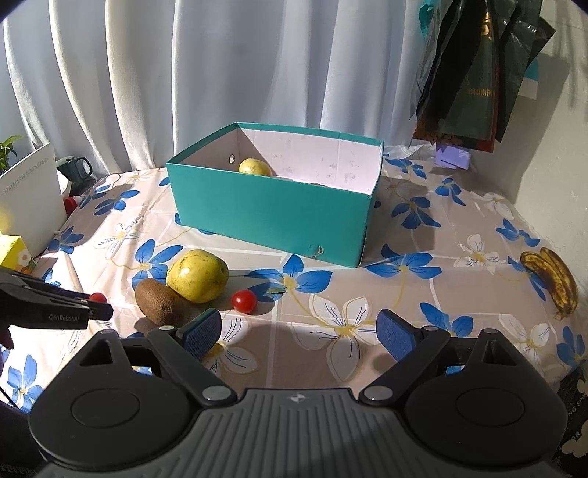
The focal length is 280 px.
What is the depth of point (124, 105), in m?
0.452
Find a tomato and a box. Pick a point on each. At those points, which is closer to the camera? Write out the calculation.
Tomato: at (243, 300), depth ≈ 28.6 cm
Box: at (272, 213), depth ≈ 33.7 cm
Comparison: 28.6 < 33.7
Closer to the camera: tomato
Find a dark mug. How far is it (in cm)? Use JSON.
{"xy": [79, 173], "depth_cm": 52.8}
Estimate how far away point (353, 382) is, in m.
0.235
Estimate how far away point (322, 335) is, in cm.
27.6
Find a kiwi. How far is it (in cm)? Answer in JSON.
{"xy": [160, 302], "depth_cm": 25.2}
